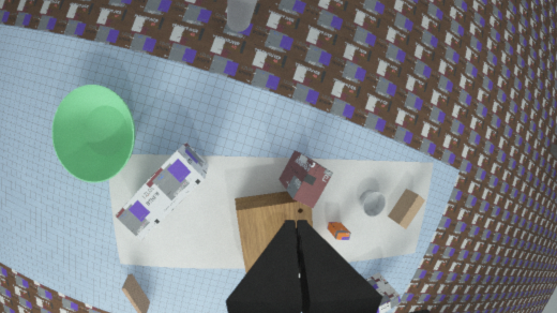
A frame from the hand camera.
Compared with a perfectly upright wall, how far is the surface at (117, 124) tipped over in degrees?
90
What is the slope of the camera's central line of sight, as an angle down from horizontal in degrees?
75
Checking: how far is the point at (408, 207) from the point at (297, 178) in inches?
10
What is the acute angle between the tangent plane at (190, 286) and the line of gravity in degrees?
90
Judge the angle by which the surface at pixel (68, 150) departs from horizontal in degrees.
66
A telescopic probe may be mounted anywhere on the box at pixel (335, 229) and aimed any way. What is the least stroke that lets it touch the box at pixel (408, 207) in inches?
4
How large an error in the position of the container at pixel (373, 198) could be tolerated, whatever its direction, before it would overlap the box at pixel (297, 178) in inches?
5
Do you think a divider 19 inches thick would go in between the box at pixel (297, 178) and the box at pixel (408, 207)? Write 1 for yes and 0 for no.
0
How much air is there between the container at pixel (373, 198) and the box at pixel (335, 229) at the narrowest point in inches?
2
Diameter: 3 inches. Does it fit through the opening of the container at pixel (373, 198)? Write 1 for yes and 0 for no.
0
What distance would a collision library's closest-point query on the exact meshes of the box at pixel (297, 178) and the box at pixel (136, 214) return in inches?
5
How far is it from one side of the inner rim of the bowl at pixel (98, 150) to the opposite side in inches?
6
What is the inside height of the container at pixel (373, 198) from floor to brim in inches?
1
